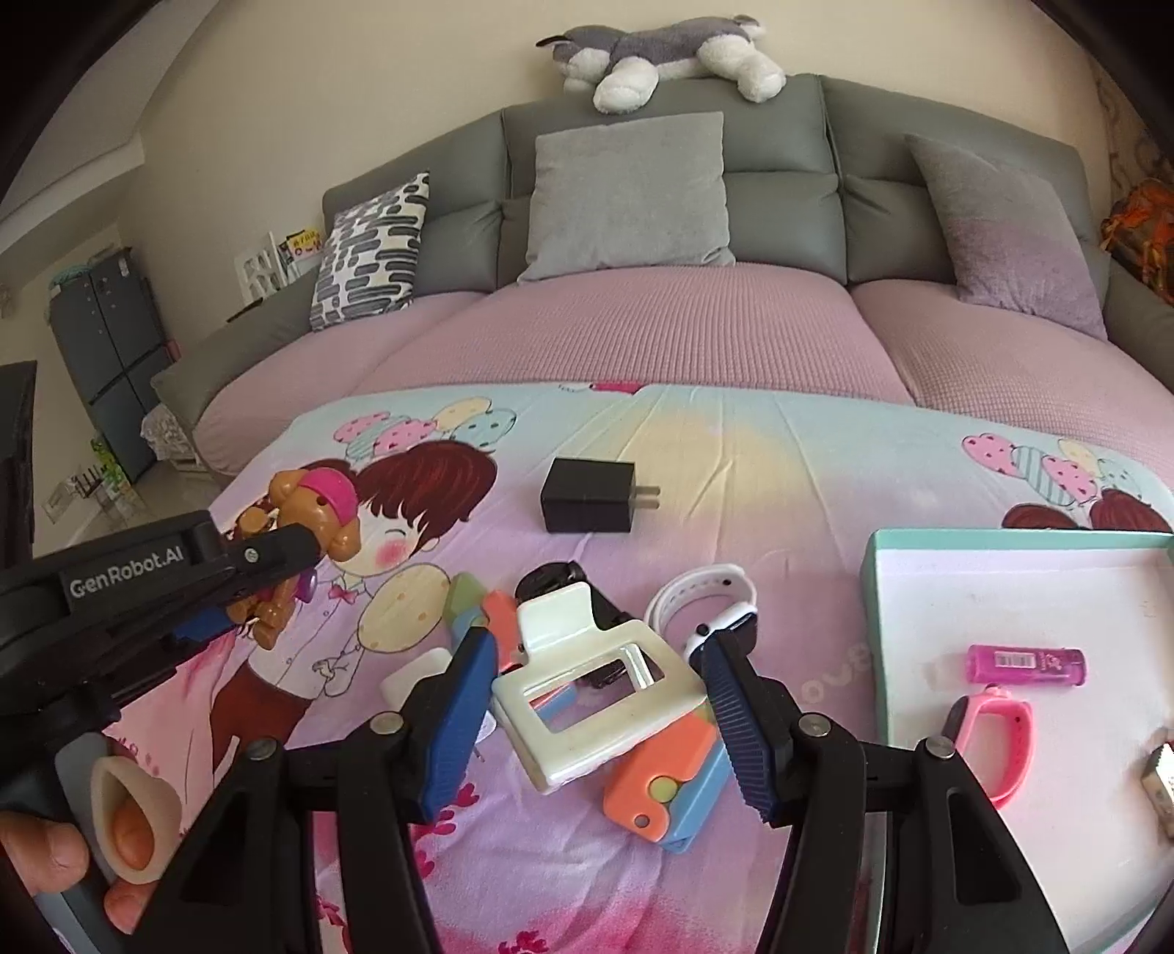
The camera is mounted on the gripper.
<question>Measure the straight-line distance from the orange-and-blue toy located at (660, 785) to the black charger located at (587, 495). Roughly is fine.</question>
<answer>159 mm</answer>
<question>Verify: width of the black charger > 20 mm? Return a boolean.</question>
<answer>true</answer>
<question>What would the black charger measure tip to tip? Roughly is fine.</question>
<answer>73 mm</answer>
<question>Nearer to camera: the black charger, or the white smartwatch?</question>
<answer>the white smartwatch</answer>
